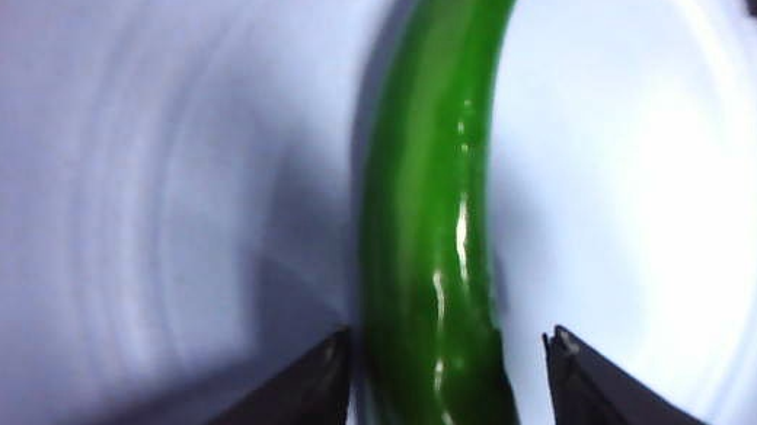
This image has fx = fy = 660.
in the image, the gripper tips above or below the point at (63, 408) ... above
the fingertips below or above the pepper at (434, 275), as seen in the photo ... below
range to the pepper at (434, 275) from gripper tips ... 2.0 centimeters
